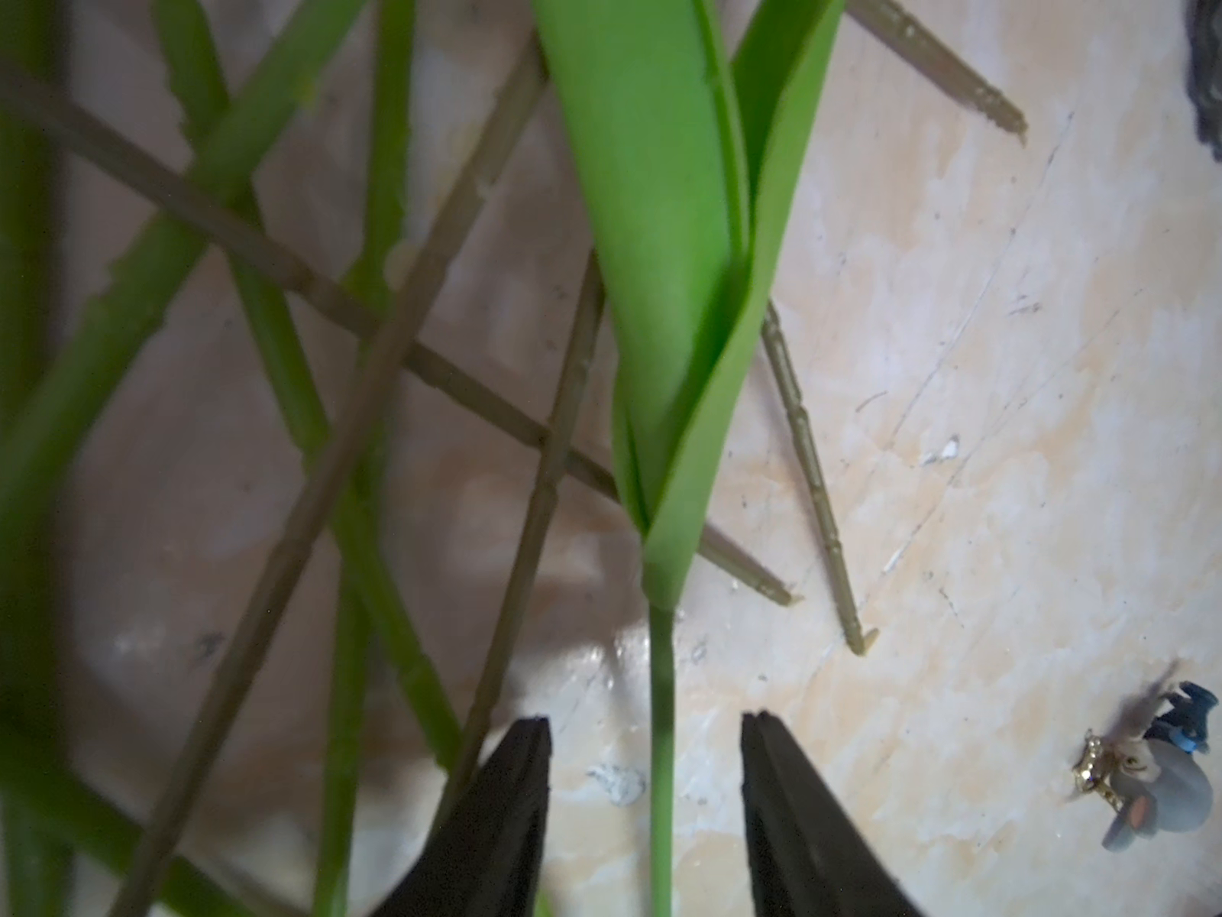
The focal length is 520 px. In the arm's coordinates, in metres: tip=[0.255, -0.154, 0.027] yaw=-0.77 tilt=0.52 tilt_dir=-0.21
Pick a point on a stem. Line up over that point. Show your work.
Stem: pixel (775, 345)
Going straight down, the gripper lands at: (606, 684)
Error right in the picture ≈ 0.039 m
Error up in the picture ≈ 0.067 m
Picture right, in the arm's axes = (cos(yaw), sin(yaw)) = (cos(-0.77), sin(-0.77)) = (0.718, -0.696)
Picture up, in the arm's axes = (-sin(yaw), cos(yaw)) = (0.696, 0.718)
Move = error right * picture right + error up * picture up = 0.039 * (0.718, -0.696) + 0.067 * (0.696, 0.718) = (0.075, 0.021) m
Goal = tip + move = (0.255, -0.154) + (0.075, 0.021) = (0.330, -0.133) m
Length of the move = sqrt(0.075^2 + 0.021^2) = 0.078 m
Lined up already (within 0.02 m)? 0.078 >= 0.02, so no
